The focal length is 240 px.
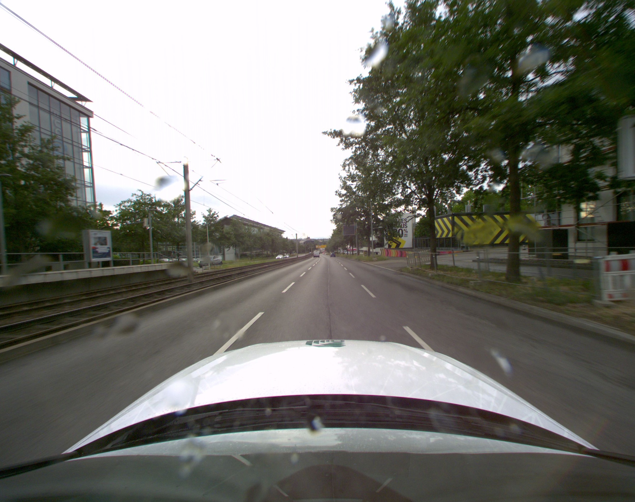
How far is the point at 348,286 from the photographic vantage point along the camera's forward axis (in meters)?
10.2

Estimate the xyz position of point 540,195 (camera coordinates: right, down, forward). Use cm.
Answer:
(970, -237, 1054)

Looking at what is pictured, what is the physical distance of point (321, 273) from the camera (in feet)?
54.7

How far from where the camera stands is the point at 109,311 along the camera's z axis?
744cm

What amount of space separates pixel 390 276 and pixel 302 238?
189 ft

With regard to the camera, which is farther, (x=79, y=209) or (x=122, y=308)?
(x=79, y=209)

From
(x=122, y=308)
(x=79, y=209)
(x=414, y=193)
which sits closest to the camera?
(x=122, y=308)

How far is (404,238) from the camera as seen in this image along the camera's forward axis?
1867 inches

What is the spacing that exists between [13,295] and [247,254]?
223ft

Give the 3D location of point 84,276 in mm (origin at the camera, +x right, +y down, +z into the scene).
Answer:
(-11271, 1274, 11297)

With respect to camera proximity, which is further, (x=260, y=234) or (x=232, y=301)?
(x=260, y=234)

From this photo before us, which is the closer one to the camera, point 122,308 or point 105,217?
point 122,308

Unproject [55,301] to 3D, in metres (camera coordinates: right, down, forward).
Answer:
(-10.60, 2.04, 9.45)

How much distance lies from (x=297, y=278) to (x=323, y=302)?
273 inches

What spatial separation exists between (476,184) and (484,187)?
50cm

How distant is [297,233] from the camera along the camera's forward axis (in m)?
70.3

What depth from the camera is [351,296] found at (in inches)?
313

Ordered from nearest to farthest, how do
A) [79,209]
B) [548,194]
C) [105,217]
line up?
[548,194], [79,209], [105,217]

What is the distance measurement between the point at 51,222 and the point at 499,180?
31194 mm

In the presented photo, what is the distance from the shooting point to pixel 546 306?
551 centimetres

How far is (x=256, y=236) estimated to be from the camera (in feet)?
251

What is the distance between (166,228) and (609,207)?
42268 millimetres

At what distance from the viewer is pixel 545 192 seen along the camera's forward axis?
10409 millimetres
